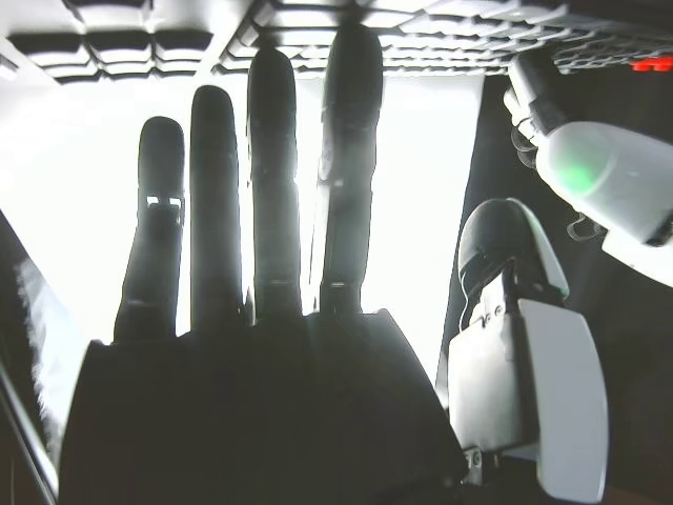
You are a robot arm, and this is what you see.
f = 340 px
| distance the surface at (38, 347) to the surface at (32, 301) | 2.3 inches. |
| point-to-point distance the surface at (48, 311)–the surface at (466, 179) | 23.2 inches. |
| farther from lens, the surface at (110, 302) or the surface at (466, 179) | The surface at (466, 179). |
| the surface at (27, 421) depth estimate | 16.7 inches. |
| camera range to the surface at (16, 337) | 15.9 inches. |
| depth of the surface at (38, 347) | 15.9 inches. |
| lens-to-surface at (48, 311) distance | 16.1 inches. |
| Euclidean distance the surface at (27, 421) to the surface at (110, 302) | 9.3 inches. |
